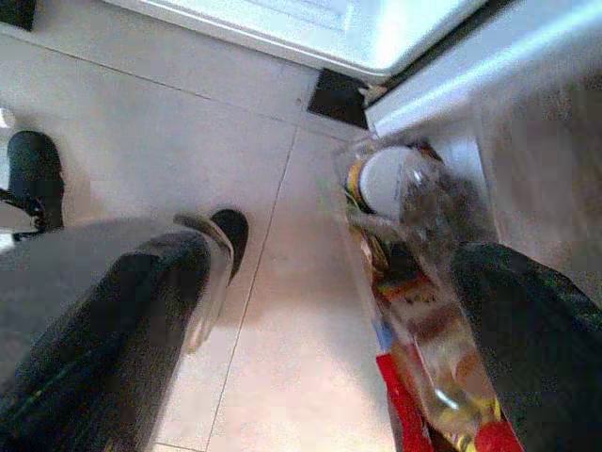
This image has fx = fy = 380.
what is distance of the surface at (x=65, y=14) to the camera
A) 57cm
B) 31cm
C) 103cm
A) 57cm

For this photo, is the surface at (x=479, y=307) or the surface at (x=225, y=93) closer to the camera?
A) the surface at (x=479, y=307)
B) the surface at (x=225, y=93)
A) the surface at (x=479, y=307)

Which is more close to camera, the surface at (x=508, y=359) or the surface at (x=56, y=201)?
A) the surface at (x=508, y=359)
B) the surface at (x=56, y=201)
A) the surface at (x=508, y=359)

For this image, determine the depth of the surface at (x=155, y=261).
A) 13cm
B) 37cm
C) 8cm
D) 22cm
C) 8cm

